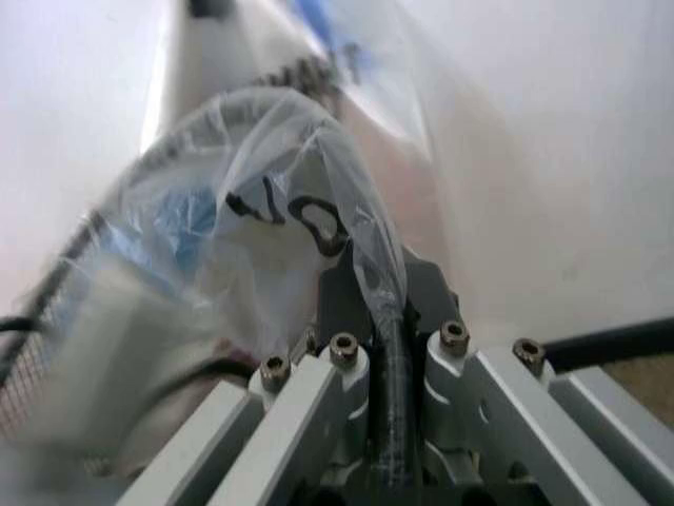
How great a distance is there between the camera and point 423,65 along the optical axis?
14.02 inches

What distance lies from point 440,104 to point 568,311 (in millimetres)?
314

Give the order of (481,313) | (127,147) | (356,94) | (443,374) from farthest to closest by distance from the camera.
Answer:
(481,313) > (127,147) > (356,94) > (443,374)

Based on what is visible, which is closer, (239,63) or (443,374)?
(443,374)

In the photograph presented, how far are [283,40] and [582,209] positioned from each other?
1.254ft

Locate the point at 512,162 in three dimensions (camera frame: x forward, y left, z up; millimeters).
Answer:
(396, -210, 82)

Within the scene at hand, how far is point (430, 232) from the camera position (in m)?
0.36

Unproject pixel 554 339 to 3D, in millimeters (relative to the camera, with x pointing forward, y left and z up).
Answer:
(518, -339, -96)

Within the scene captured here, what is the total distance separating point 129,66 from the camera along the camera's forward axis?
0.39m

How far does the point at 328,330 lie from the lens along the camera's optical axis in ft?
0.30

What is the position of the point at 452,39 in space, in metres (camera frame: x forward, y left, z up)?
(0.344, -0.121, 0.165)

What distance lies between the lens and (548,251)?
446 millimetres

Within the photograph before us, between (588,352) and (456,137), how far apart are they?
0.35 m

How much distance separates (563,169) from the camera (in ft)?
1.29

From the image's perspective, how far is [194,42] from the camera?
343mm

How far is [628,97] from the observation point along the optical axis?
35.3cm

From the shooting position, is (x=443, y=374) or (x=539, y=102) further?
(x=539, y=102)

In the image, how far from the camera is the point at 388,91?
0.32 m

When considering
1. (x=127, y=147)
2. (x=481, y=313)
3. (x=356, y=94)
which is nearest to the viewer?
(x=356, y=94)

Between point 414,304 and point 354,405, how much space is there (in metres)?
0.03

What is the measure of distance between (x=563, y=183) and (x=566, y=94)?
0.08 metres

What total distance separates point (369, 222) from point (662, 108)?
433 mm
